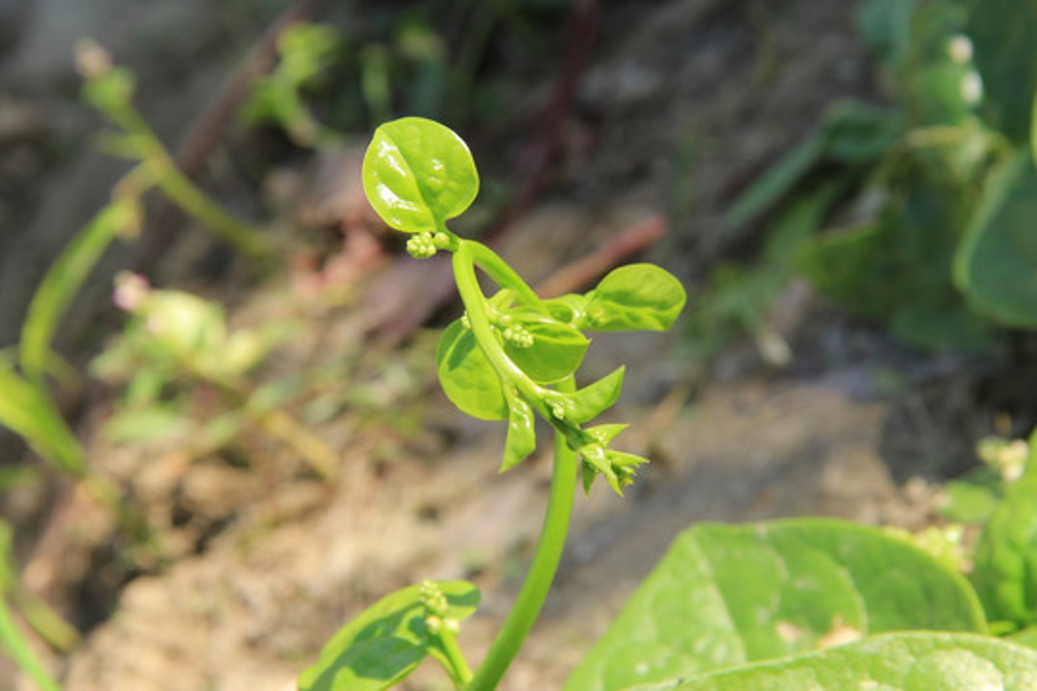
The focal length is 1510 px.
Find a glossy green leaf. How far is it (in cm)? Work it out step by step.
Position in the image: (419, 175)
Opposite edges: (375, 131), (458, 214)
Size in the image = sqrt((458 - 375)^2 + (214 - 131)^2) = 117 px
Actual size ≈ 2.3 cm
Depth = focal length * actual size / size in the image = 1510 * 2.3 / 117 = 29.7 cm
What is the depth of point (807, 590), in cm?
39.0
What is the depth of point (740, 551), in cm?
40.0
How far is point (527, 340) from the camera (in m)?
0.286
